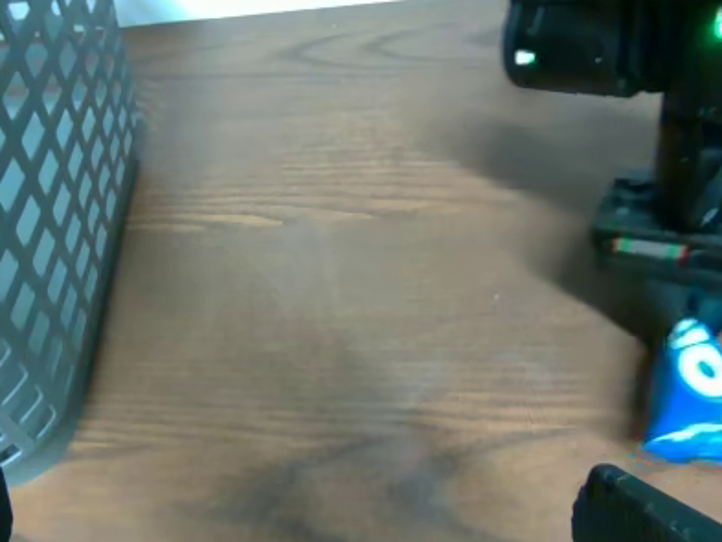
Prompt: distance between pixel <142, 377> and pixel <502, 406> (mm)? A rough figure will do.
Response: approx 228 millimeters

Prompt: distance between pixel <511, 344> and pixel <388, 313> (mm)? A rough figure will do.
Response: approx 81 millimeters

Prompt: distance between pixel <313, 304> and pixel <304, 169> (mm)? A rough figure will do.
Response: approx 141 millimeters

